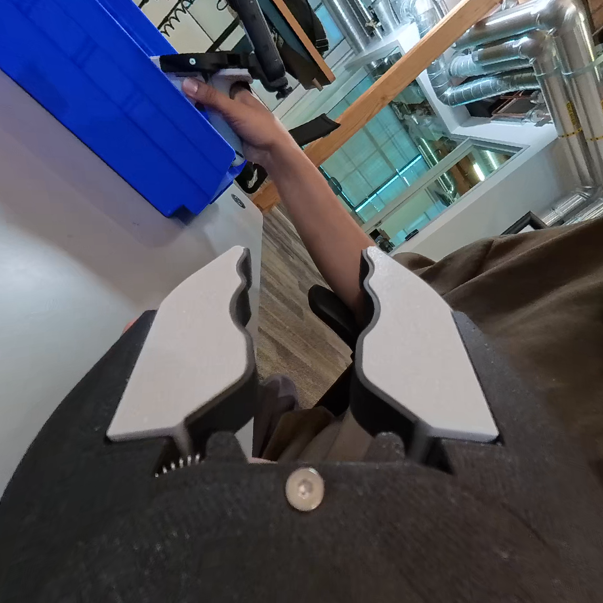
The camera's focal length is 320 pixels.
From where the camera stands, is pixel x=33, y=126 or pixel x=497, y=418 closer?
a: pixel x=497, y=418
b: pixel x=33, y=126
a
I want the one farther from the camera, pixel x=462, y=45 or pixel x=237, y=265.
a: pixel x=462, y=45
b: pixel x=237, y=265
a
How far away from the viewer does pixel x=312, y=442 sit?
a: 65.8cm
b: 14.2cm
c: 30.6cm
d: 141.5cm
c
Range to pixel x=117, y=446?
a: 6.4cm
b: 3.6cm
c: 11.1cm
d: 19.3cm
a
